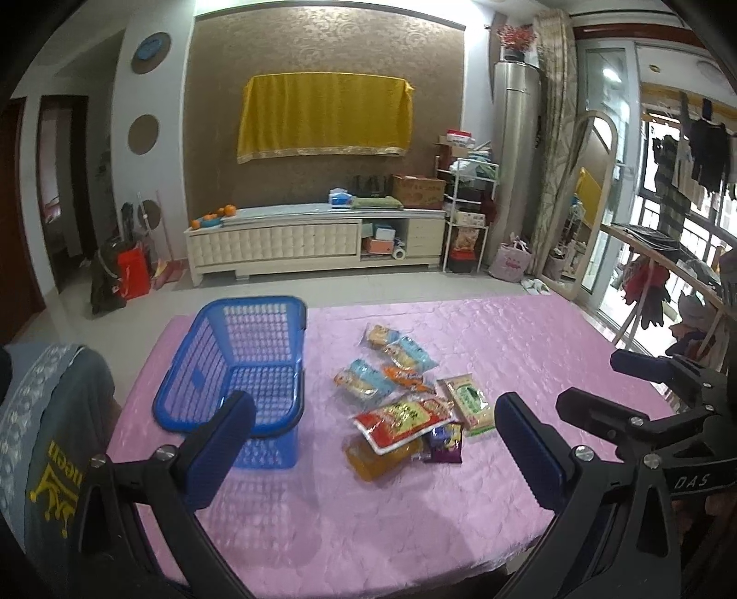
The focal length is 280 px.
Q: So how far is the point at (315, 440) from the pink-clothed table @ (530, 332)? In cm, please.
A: 54.7 centimeters
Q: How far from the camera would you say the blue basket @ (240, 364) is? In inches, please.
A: 18.7 inches
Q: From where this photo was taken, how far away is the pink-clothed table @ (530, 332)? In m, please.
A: 0.616 meters
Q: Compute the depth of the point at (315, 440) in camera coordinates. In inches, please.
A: 14.3 inches
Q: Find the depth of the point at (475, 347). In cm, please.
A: 56.3 centimeters
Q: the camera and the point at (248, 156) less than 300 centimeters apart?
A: yep
